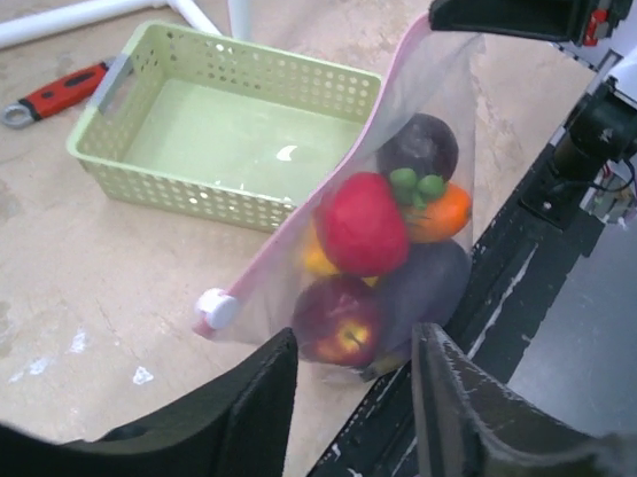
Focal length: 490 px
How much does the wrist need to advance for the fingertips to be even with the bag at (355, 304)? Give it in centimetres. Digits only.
13.4

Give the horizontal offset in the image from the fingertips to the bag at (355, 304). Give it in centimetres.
left: 1.7

